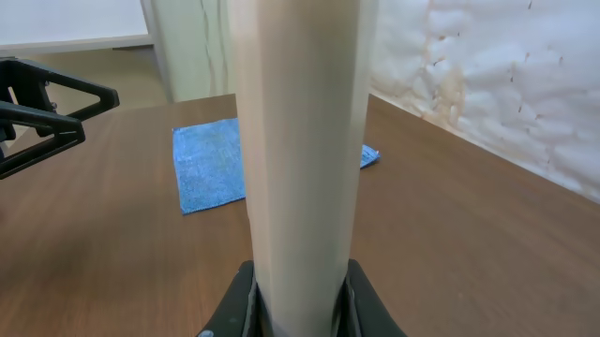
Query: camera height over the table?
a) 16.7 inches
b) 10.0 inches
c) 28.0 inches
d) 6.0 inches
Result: b)
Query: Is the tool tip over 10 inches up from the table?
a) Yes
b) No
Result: b)
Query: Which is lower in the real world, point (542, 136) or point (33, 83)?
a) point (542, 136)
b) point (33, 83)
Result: a)
